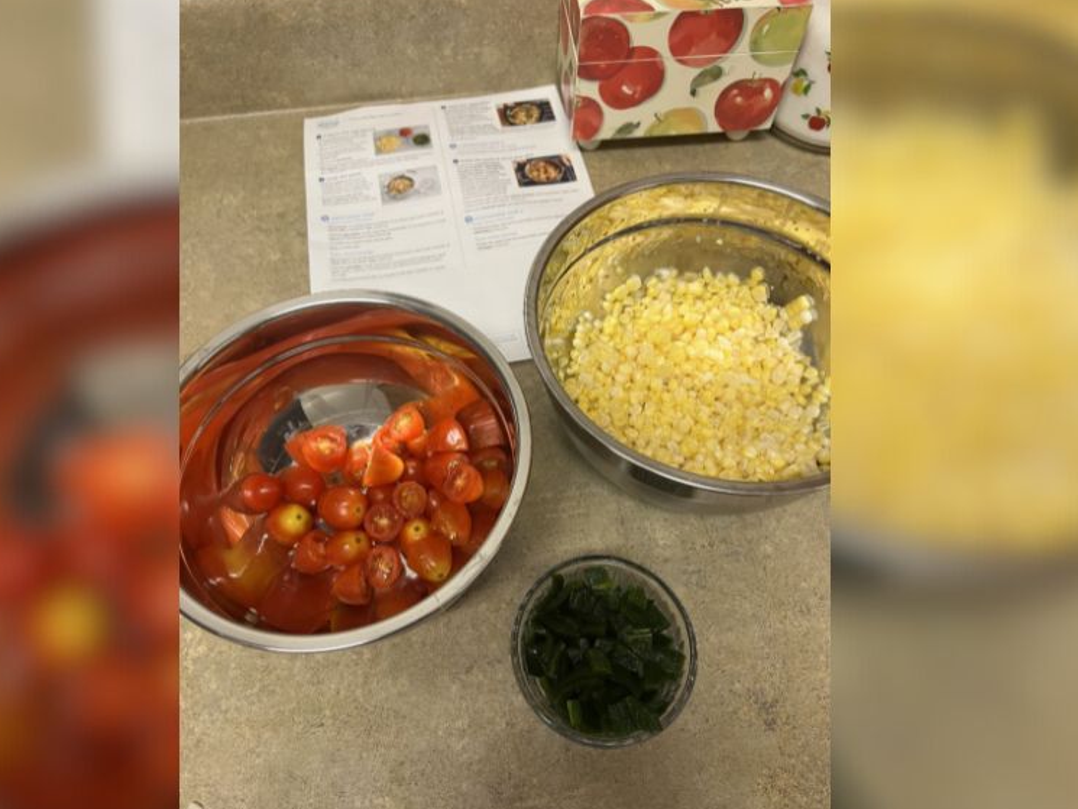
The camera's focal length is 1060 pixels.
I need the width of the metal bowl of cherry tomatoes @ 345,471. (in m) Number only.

0.239

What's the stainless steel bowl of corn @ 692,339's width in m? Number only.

0.228

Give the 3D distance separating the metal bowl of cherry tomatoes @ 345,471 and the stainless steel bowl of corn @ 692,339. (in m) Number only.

0.246

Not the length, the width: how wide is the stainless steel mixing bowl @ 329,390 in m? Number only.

0.228

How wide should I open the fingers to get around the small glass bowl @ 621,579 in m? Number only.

0.109

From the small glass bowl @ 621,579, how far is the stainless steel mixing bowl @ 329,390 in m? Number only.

0.228

